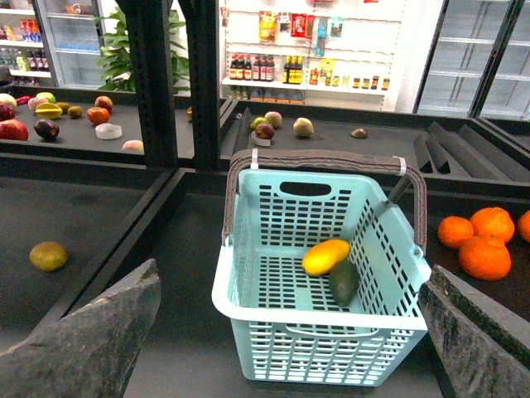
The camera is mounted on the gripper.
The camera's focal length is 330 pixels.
**Suppose a toss meant for the light green fruit at [260, 119] hit the avocado instead. Did it go wide to the right or left of the target, as seen by the camera?**
right

**If you average the pixel positions of the avocado and the light green fruit at [260, 119], is the result to the right or left of the light green fruit at [260, 119]?**
right

**Suppose you skip the avocado except when it is nearer the camera than the light green fruit at [260, 119]. Do you skip the avocado?**
no

**If a gradient fades the image to black at its top edge, which of the light green fruit at [260, 119] or the yellowish fruit at [48, 256] would be dimmed more?**
the light green fruit

**If this were one lens of a stereo pair, which would show the larger disparity between left and right images: the light green fruit at [260, 119] or the avocado?**
the avocado

